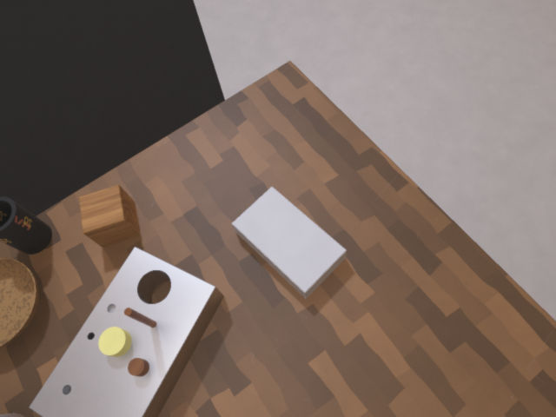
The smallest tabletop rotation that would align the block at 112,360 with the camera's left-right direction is 63 deg.
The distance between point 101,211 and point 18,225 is 7 cm.
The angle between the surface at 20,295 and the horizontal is 0 deg.
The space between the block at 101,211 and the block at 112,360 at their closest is 3 cm.
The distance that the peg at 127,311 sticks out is 5 cm.
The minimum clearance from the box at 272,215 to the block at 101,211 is 10 cm.
